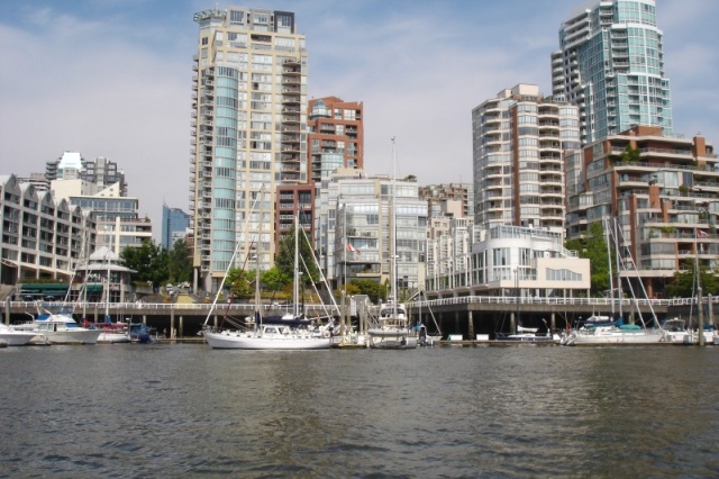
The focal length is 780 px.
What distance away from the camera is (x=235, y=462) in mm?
24438

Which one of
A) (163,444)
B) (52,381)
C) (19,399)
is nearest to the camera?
(163,444)

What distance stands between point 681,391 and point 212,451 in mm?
27229

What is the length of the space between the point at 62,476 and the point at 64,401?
16.7 meters

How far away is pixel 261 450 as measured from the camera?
26266 millimetres

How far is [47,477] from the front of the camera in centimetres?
2273

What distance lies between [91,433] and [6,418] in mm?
5763

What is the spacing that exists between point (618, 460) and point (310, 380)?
1030 inches

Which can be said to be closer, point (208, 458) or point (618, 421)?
point (208, 458)

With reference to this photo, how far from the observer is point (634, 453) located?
84.0 ft

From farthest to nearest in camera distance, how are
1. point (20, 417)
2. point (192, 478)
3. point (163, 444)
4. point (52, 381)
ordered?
point (52, 381) → point (20, 417) → point (163, 444) → point (192, 478)

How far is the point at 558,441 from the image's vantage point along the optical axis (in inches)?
1089

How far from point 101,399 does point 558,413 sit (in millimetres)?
22449

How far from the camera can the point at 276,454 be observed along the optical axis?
83.8ft

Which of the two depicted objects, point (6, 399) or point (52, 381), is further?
point (52, 381)

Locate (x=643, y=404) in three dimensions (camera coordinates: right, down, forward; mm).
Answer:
(13450, 7804, 36875)

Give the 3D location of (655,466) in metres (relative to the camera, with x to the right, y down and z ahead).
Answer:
(9.06, 6.93, 23.81)

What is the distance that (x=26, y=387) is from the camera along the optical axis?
44781 millimetres

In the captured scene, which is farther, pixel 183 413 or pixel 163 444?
pixel 183 413

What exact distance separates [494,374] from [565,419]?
2042 cm

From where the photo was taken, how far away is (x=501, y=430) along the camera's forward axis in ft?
98.1

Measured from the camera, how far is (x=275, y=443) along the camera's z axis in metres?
27.4

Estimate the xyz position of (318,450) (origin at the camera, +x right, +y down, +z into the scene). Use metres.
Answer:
(-1.39, 7.12, 26.28)
